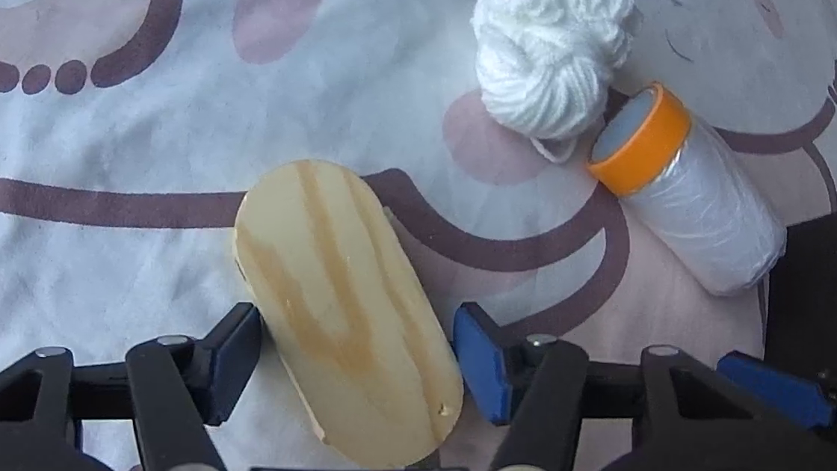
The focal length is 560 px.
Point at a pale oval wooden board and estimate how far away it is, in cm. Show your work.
Pixel: (344, 306)
Opposite edges: (276, 348), (419, 281)
Apparent size = √((419 − 276)² + (348 − 281)²) = 158 px
Physical size ≈ 4.1 cm
Distance from the camera = focal length × physical size / apparent size = 560 × 4.1 / 158 = 14.5 cm
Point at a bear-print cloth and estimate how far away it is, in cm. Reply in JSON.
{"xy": [75, 164], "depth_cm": 16.5}
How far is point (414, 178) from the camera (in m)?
0.188
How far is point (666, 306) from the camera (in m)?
0.198
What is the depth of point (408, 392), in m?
0.138
